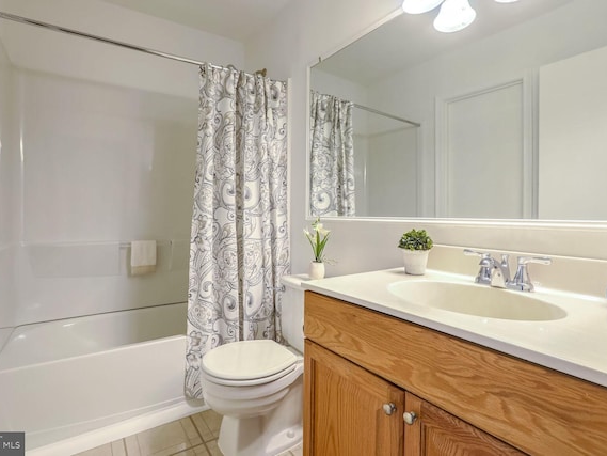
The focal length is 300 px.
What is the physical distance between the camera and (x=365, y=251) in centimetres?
144

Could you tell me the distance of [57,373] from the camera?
1337mm

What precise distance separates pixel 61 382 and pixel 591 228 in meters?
2.11

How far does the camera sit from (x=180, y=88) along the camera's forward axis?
93.4 inches

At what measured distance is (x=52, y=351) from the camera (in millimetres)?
1846

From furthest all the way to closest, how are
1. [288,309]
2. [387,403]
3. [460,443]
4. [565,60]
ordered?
[288,309] → [565,60] → [387,403] → [460,443]

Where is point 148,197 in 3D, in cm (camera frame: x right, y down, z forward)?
(-123, -24, 232)

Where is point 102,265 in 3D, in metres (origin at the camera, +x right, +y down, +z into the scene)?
(-1.46, 0.27, 2.12)

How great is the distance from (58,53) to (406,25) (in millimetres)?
2190

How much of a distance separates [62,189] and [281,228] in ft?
5.10

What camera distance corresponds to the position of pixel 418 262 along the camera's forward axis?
3.53ft

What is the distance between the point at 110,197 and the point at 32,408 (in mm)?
1374

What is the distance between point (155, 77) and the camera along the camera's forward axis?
7.43ft

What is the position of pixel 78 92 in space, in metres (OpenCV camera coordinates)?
(-1.57, -0.94, 2.02)

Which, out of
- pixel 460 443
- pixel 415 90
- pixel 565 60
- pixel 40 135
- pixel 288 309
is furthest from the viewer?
pixel 40 135

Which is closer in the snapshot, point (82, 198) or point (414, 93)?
point (414, 93)

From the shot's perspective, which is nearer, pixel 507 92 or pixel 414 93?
pixel 507 92

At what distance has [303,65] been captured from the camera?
5.98ft

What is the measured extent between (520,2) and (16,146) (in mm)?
2662

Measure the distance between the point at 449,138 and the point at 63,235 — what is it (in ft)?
7.90

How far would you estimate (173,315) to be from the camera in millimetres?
2327

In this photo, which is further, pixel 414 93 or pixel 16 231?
pixel 16 231

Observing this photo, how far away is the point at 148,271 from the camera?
225cm
